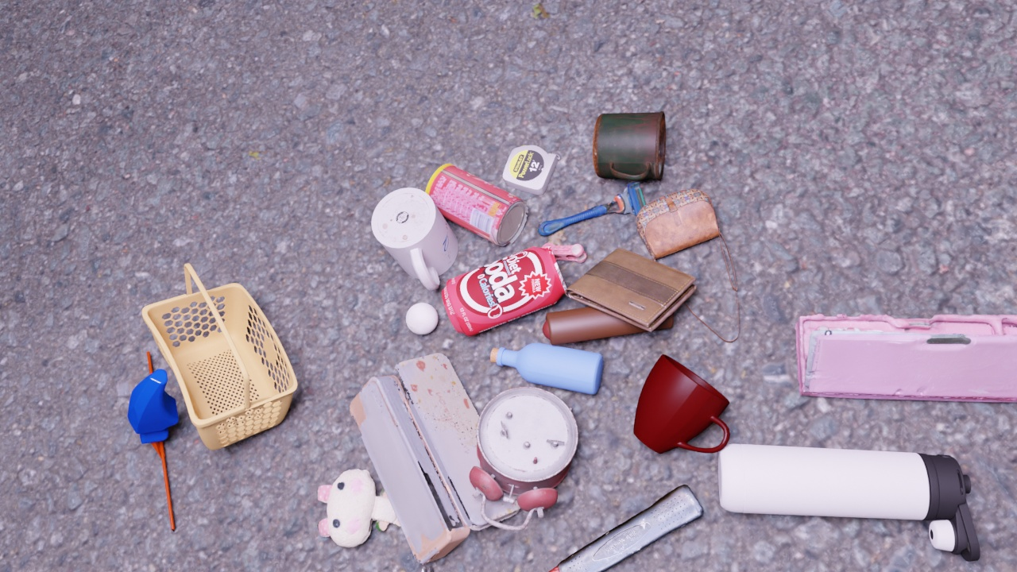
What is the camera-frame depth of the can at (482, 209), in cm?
94.6
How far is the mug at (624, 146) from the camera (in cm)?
90.8
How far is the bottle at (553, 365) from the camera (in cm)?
85.3
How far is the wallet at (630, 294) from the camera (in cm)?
84.5
